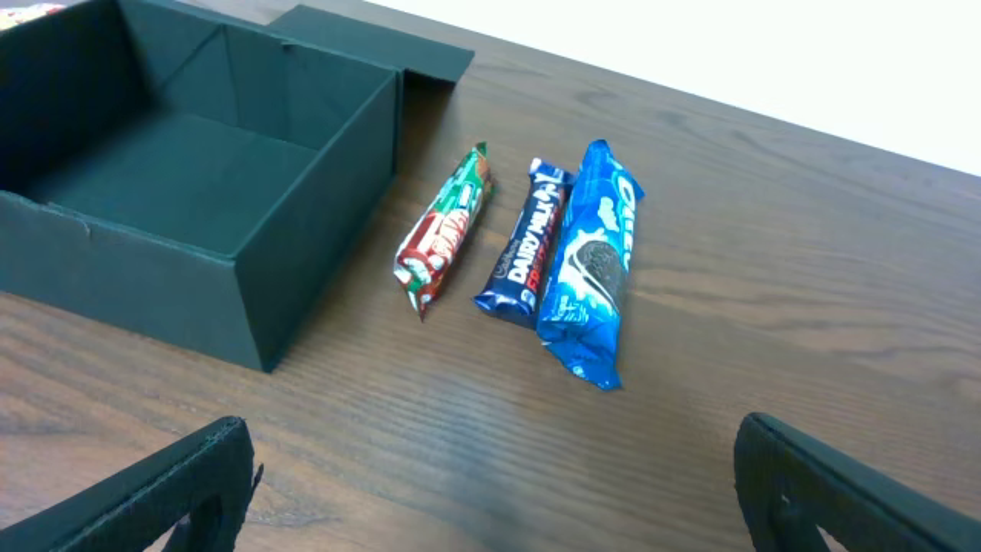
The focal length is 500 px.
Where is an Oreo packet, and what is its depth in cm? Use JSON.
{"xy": [590, 267], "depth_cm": 27.0}
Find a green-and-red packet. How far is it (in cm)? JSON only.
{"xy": [434, 239], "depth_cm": 28.7}
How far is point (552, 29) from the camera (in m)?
0.557
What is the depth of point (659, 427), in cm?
26.1
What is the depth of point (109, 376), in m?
0.226
